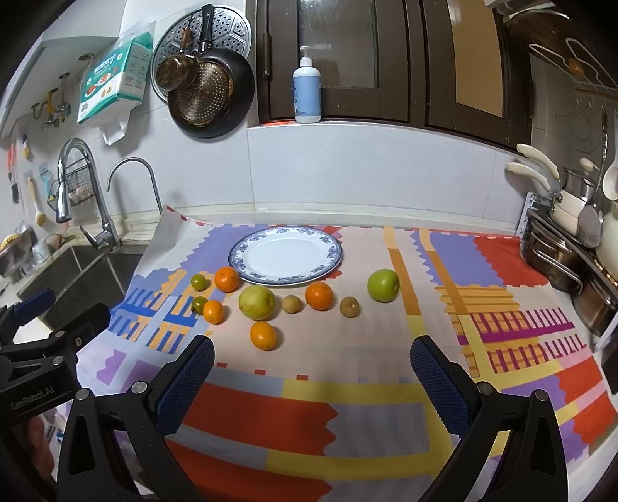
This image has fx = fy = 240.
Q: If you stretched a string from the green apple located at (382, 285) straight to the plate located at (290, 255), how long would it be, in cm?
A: I'd say 20.2 cm.
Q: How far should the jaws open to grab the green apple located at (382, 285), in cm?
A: It measures about 4.8 cm.
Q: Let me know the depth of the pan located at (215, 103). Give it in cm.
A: Approximately 38.7 cm.
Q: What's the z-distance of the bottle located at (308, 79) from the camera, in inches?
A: Close to 15.2 in.
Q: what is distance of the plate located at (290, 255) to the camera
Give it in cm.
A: About 46.4 cm.
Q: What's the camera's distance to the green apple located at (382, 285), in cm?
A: Close to 33.1 cm.
